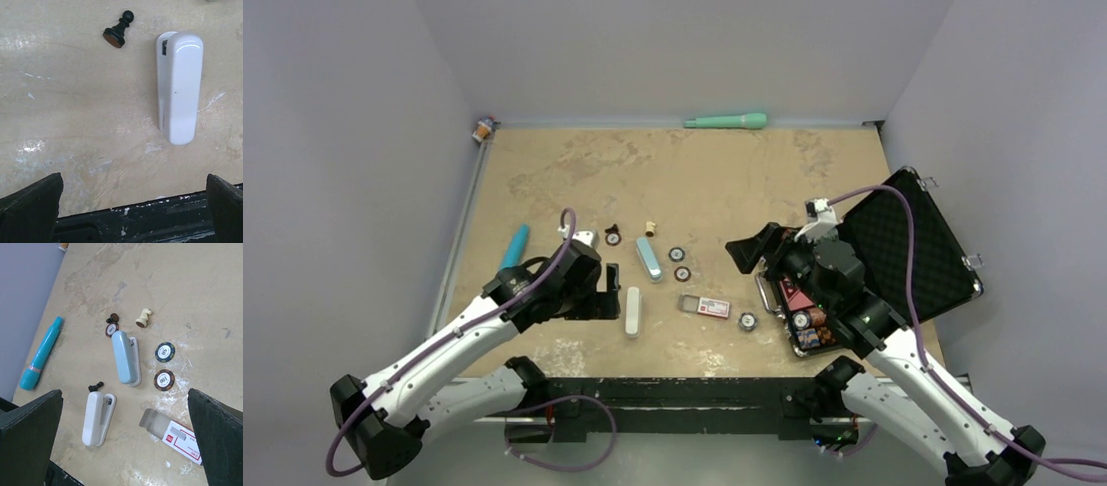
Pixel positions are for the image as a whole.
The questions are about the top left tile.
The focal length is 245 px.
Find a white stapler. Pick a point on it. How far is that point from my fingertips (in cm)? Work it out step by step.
Where the fingertips would meet: at (134, 178), depth ≈ 14.8 cm
White stapler: at (179, 84), depth ≈ 20.9 cm
Forward = object depth − fingertip depth = 20.9 − 14.8 = 6.1 cm
Right of the fingertips ≈ 3.6 cm
Down from the fingertips ≈ -7.0 cm
Distance = √(forward² + right² + down²) = √(6.1² + 3.6² + (-7.0)²) = 10.0 cm
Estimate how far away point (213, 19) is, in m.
0.244
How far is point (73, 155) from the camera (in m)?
0.262
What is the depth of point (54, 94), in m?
0.237
